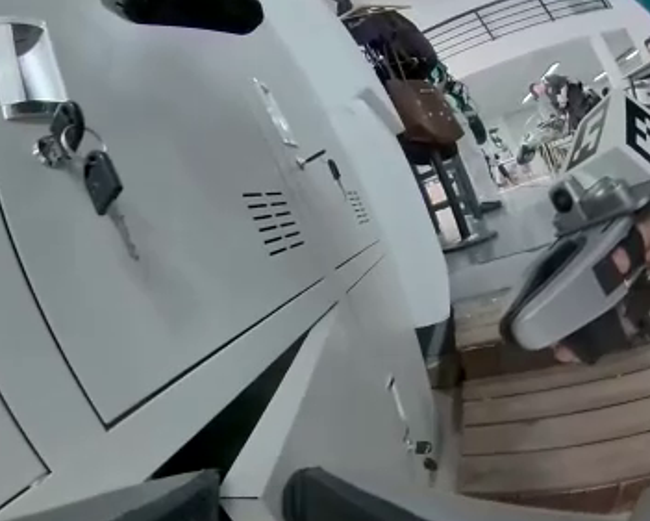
Which is farther from the spot the photo was taken from, point (x=134, y=371) or point (x=30, y=355)? Answer in a sentence. Answer: Between point (x=30, y=355) and point (x=134, y=371), the one that lies farther from the camera is point (x=134, y=371).
Check which of point (x=26, y=280) and point (x=212, y=299) is farther from the camera. Answer in a sentence. Answer: Comparing point (x=212, y=299) and point (x=26, y=280), the more distant object is point (x=212, y=299).
Please tell me whether point (x=91, y=317) or point (x=358, y=156) is farther from the camera. Answer in a sentence. Answer: Between point (x=358, y=156) and point (x=91, y=317), the one that lies farther from the camera is point (x=358, y=156).
What's the z-distance of point (x=152, y=258) from the camera? No need to be exact. Answer in a sentence. Answer: Point (x=152, y=258) lies at roughly 14 cm from the camera.
